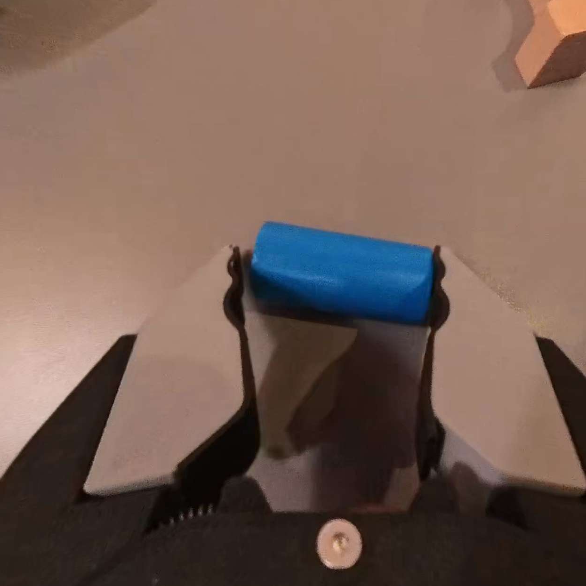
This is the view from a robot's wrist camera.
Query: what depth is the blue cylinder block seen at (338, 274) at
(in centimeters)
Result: Looks like 12.4 centimeters.
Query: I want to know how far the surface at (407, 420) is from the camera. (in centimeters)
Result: 13.7 centimeters from the camera.
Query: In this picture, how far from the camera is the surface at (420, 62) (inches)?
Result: The depth is 6.6 inches.
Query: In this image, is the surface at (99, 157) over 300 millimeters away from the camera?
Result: no
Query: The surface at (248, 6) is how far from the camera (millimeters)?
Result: The surface at (248, 6) sits about 181 millimeters away.
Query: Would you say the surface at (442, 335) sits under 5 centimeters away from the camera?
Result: no
